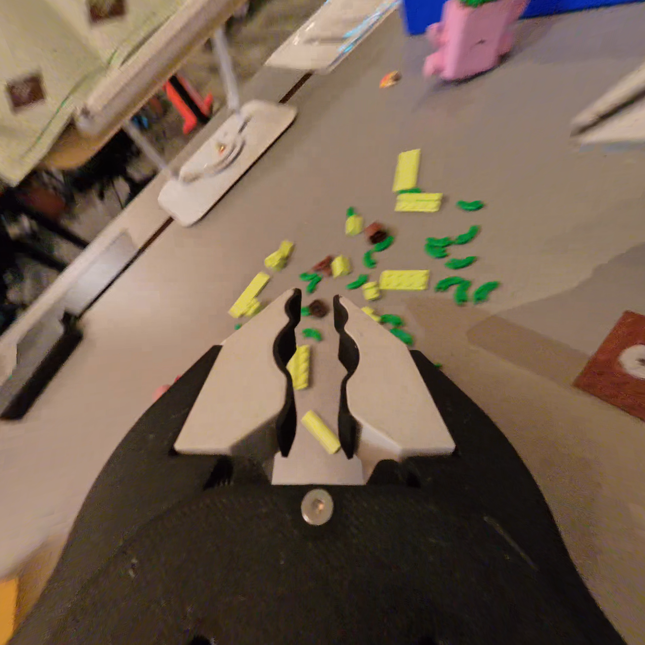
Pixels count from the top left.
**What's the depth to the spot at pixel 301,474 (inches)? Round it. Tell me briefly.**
Around 7in.

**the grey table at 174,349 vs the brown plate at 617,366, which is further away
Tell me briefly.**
The grey table is farther.

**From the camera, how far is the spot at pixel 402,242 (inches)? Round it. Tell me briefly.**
9in or so.

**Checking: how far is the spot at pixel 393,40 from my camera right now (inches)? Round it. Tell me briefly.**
About 14in from the camera.

